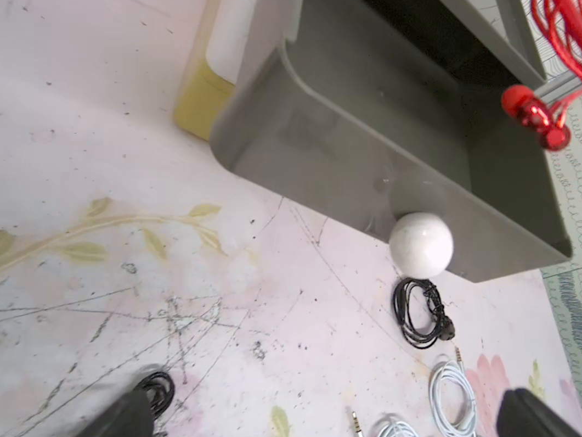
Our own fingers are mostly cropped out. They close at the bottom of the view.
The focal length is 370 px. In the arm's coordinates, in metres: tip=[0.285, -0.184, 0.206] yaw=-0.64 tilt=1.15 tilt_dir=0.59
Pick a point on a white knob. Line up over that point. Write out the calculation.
White knob: at (422, 240)
Where the gripper would land: (137, 436)
Offset right in the picture ≈ 0.057 m
Offset up in the picture ≈ 0.066 m
Picture right, in the arm's axes = (cos(yaw), sin(yaw)) = (cos(-0.64), sin(-0.64)) = (0.802, -0.597)
Picture up, in the arm's axes = (-sin(yaw), cos(yaw)) = (0.597, 0.802)
Move = offset right × picture right + offset up × picture up = 0.057 × (0.802, -0.597) + 0.066 × (0.597, 0.802) = (0.085, 0.019) m
Goal = tip + move = (0.285, -0.184) + (0.085, 0.019) = (0.370, -0.165) m
Length of the move = √(0.085² + 0.019²) = 0.087 m
Lined up already (within 0.02 m)? 0.087 ≥ 0.02, so no
